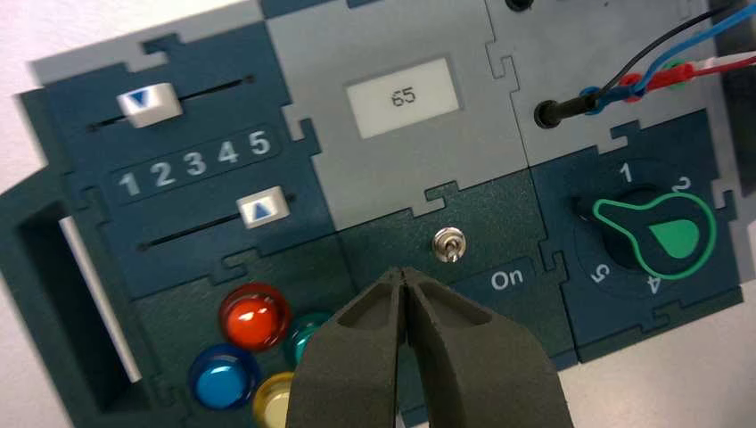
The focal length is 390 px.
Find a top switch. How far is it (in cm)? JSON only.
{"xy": [447, 245], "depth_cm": 18.7}
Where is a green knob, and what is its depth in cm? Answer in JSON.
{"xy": [661, 236], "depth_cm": 17.8}
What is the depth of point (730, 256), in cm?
20.6
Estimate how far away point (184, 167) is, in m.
0.171
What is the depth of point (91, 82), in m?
0.163
